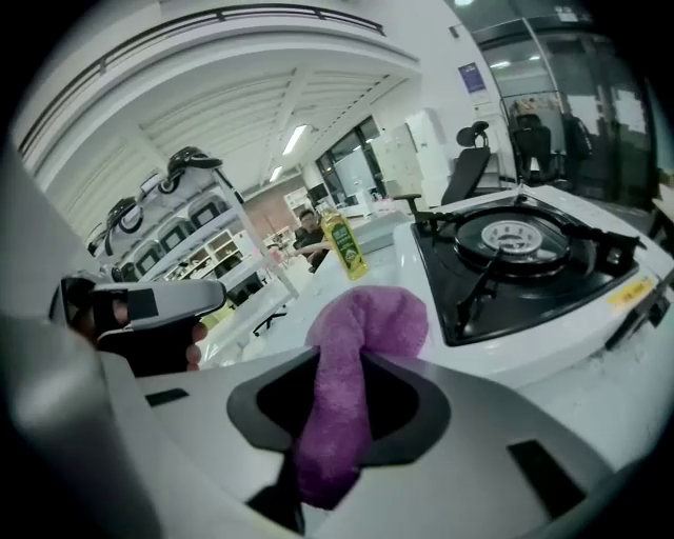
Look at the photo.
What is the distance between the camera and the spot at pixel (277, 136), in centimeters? 243.7 cm
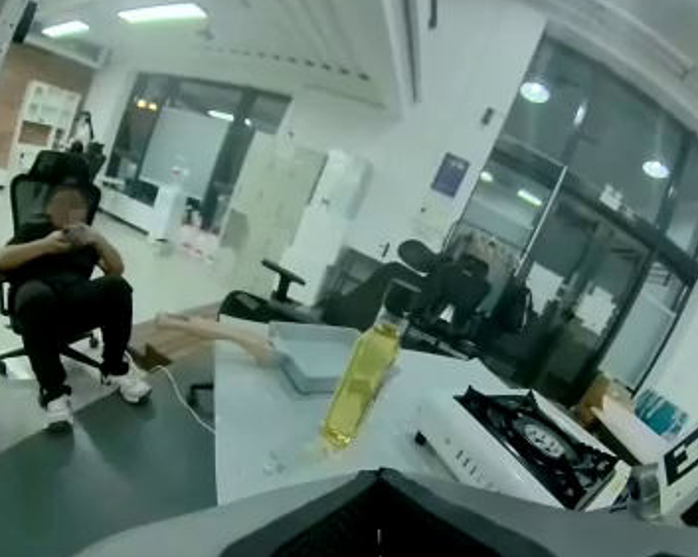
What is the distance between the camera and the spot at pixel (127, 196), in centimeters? 421.7 cm
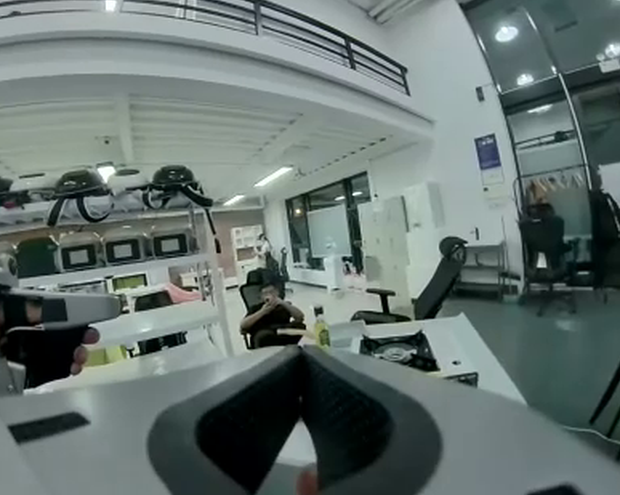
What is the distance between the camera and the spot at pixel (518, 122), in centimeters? 236.9 cm
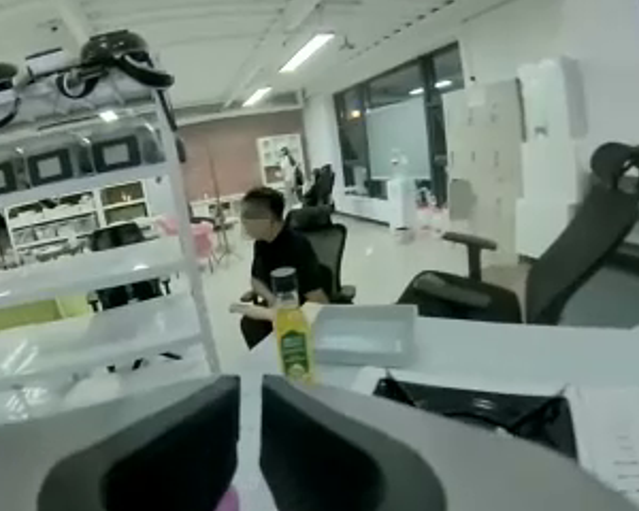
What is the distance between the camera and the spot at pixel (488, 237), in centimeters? 313.9 cm
